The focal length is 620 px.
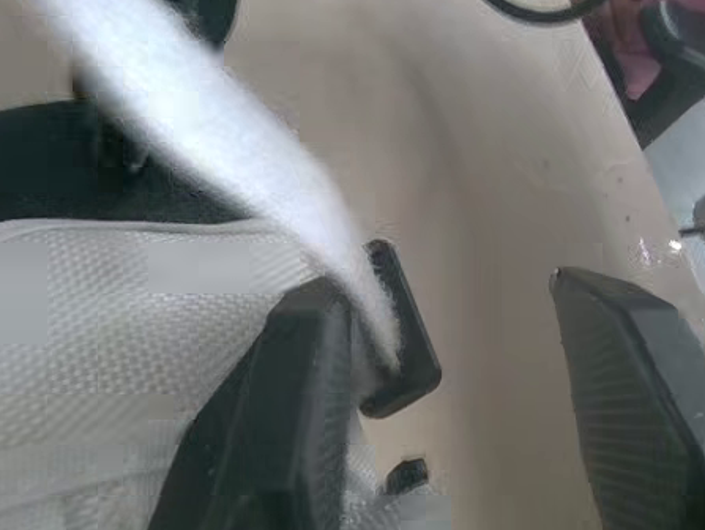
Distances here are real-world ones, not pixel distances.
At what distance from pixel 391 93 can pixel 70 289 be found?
0.500 ft

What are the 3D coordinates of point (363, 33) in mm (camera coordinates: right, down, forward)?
(4, -87, 233)

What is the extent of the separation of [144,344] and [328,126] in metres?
0.122

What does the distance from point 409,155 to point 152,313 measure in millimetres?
130

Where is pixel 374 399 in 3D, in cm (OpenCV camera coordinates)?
(0.4, 2.1, 9.7)

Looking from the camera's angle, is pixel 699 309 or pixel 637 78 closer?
pixel 699 309

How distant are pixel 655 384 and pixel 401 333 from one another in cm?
4.6

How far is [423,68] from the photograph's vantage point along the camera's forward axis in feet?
0.775

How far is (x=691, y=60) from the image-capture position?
0.589 m

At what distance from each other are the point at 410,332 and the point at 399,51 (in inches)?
6.45

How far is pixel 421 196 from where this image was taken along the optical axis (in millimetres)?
203

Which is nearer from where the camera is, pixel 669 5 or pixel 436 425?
pixel 436 425

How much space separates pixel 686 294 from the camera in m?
0.229

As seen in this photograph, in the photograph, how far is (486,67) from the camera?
0.252 metres

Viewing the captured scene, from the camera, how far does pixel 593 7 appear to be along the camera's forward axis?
0.631 ft

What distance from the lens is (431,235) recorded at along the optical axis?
19.6 centimetres

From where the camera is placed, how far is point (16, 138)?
0.477ft

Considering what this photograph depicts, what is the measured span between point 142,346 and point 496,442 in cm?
10.5

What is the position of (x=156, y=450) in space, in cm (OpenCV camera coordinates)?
(-2.8, 2.7, 9.2)

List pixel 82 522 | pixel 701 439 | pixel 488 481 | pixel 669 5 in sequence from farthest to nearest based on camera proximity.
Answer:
pixel 669 5 → pixel 488 481 → pixel 82 522 → pixel 701 439

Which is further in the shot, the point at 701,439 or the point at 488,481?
the point at 488,481

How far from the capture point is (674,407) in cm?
5.9

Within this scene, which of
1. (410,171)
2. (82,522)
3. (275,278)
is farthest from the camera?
(410,171)
